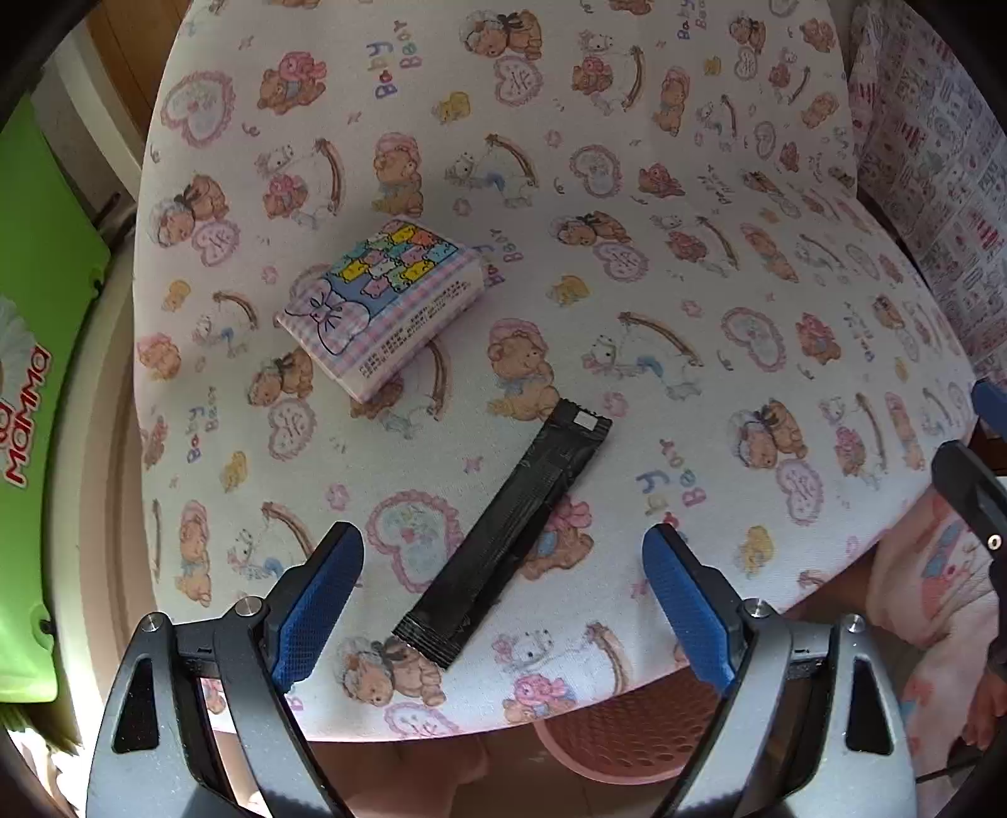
> What's the long black sachet wrapper's width? Answer in meters. A rough figure will do. Reply in plain English.
0.02 metres
> How far off is the bear-print cloth at pixel x=662, y=219 from the long black sachet wrapper at pixel x=449, y=611? Answer in meters. A rough figure will do. Reply in plain English.
About 0.22 metres apart.
> Which sits closer to the camera, the bear-print cloth at pixel x=662, y=219 or the long black sachet wrapper, in this frame? Reply in plain English.
The long black sachet wrapper is in front.
